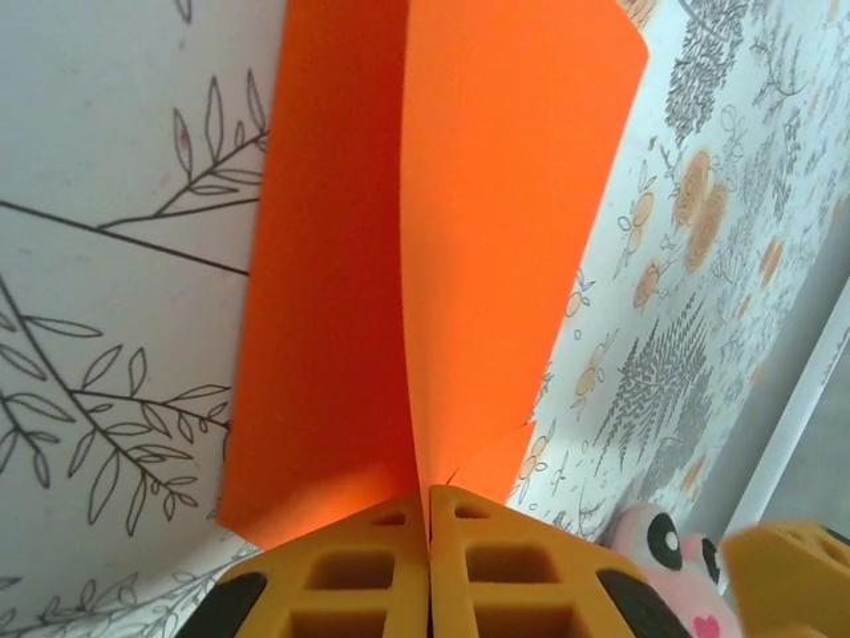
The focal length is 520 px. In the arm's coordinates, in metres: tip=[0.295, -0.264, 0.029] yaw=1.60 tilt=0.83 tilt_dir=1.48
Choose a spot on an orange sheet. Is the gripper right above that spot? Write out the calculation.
Orange sheet: pixel (444, 138)
Going straight down, the gripper lands at: (374, 472)
Offset right in the picture ~ 0.024 m
Offset up in the picture ~ 0.058 m
Picture right, in the arm's axes = (cos(yaw), sin(yaw)) = (cos(1.60), sin(1.60)) = (-0.029, 1.000)
Picture up, in the arm's axes = (-sin(yaw), cos(yaw)) = (-1.000, -0.029)
Move = offset right * picture right + offset up * picture up = 0.024 * (-0.029, 1.000) + 0.058 * (-1.000, -0.029) = (-0.059, 0.022) m
Target = tip + move = (0.295, -0.264) + (-0.059, 0.022) = (0.236, -0.242) m
Length of the move = sqrt((-0.059)**2 + 0.022**2) = 0.063 m
Lined up (within 0.02 m)? 0.063 >= 0.02, so no
